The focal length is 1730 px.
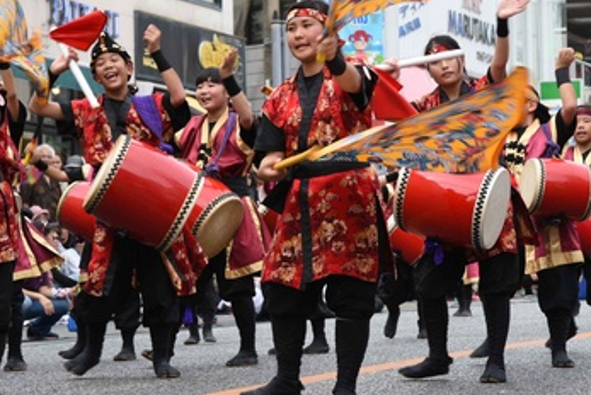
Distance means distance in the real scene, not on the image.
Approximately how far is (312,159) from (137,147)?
160cm

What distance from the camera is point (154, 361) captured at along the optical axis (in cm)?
866

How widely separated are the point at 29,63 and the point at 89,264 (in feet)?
4.48

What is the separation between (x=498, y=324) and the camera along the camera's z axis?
26.4ft

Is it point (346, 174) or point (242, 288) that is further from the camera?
point (242, 288)

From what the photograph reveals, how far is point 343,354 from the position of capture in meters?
6.65

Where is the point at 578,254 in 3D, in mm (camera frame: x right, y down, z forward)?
(1505, 303, 9237)

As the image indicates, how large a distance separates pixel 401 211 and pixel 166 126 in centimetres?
146

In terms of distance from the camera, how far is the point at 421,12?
34.3 metres

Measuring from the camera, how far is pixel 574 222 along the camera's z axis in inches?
365

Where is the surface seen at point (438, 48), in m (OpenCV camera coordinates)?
(0.65, -0.68, 7.86)

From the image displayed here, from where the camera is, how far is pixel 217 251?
8.32 metres

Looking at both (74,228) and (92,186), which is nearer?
(92,186)

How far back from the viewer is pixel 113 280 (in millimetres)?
8408

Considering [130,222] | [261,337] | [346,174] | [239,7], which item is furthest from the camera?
[239,7]

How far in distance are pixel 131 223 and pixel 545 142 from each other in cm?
238

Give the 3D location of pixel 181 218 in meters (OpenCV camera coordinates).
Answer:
(-0.52, 0.10, 7.87)

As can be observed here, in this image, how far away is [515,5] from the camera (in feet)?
22.2

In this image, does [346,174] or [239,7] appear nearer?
[346,174]

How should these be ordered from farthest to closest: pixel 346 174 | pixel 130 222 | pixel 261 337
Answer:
pixel 261 337 > pixel 130 222 > pixel 346 174

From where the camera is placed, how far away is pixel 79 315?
28.4 feet

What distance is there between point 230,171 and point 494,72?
2.66m

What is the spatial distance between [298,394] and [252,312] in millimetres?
3036
